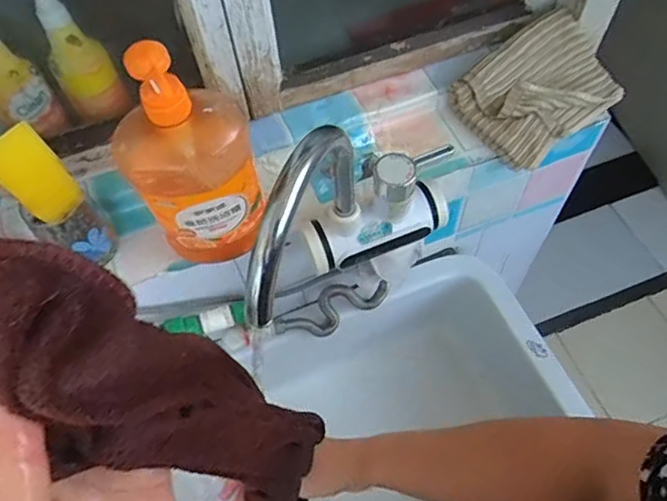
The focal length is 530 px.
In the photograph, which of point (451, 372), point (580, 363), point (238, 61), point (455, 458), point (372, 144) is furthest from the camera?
point (580, 363)

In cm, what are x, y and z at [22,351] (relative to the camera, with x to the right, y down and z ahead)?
(-9.0, 2.9, 15.1)

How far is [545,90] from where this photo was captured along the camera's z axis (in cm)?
67.9

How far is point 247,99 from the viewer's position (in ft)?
2.116

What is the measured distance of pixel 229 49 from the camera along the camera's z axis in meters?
0.582

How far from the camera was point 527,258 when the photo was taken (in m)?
0.963

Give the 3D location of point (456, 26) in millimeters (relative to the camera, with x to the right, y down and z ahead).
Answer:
(164, -299, 700)

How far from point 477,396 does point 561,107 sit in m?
0.511

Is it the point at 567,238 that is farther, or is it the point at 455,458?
the point at 567,238

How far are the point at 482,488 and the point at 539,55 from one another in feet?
1.723

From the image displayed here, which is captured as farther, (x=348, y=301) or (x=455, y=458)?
(x=348, y=301)

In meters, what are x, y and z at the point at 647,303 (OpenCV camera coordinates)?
(0.893, 0.152, 1.502)

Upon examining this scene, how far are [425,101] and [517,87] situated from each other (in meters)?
0.117

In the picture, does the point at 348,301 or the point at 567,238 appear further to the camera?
the point at 567,238

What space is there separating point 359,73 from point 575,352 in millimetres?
1130

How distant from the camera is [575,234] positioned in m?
1.673

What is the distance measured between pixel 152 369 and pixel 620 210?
181.5 centimetres

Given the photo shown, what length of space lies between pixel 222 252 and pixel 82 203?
0.151 m

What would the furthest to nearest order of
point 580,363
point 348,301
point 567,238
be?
point 567,238 → point 580,363 → point 348,301

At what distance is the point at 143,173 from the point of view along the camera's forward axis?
45.8cm

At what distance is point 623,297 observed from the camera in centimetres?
150.3

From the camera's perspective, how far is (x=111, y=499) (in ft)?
0.638

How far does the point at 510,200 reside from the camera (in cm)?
79.4
